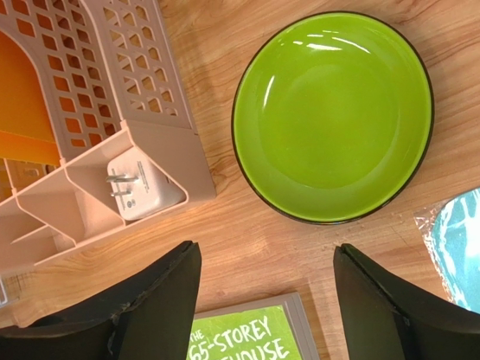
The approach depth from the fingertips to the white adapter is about 0.125 m.
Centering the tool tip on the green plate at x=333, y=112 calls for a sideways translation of 0.052 m to the right.
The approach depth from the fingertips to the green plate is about 0.157 m.
